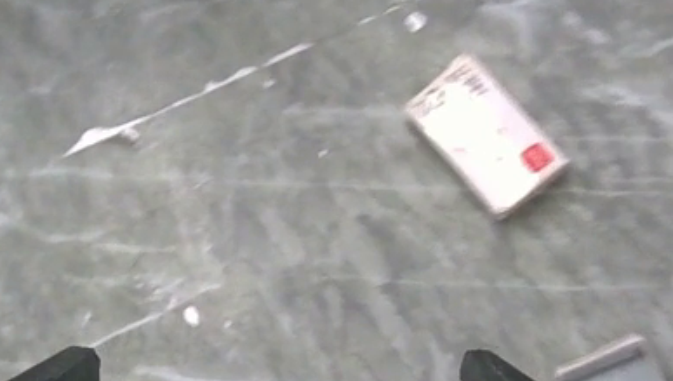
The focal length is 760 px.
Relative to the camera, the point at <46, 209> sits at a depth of 32 cm.
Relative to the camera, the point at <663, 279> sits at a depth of 26 cm.
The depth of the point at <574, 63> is 28 cm.
